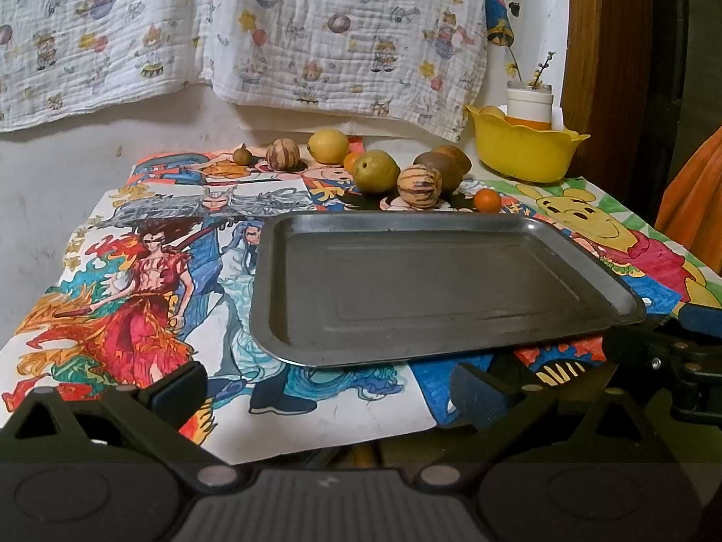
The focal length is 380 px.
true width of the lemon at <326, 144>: 63 millimeters
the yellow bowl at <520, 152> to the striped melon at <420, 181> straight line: 240 millimeters
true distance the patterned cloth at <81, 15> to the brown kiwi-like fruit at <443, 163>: 586 millimeters
